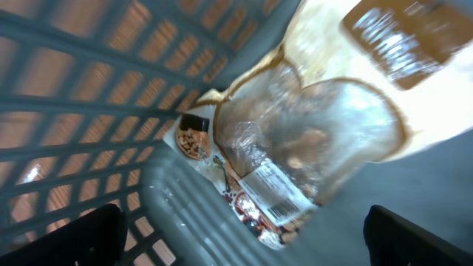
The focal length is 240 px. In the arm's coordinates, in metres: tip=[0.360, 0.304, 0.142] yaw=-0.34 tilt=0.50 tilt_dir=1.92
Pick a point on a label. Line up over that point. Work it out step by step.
Label: at (283, 203)
Spot straight below the gripper: (275, 169)
Gap right in the image ≈ 0.007 m
Gap up in the image ≈ -0.026 m
Image right, in the arm's axes = (cos(yaw), sin(yaw)) = (cos(-0.34), sin(-0.34)) = (0.943, -0.333)
Image up, in the arm's axes = (-sin(yaw), cos(yaw)) = (0.333, 0.943)
Move = gap right × image right + gap up × image up = 0.007 × (0.943, -0.333) + (-0.026) × (0.333, 0.943) = (-0.002, -0.027) m
Goal = tip + move = (0.360, 0.304) + (-0.002, -0.027) = (0.358, 0.277) m
Length of the move = √((-0.002)² + (-0.027)²) = 0.027 m
Lined up before moving (within 0.02 m)? 0.027 ≥ 0.02, so no
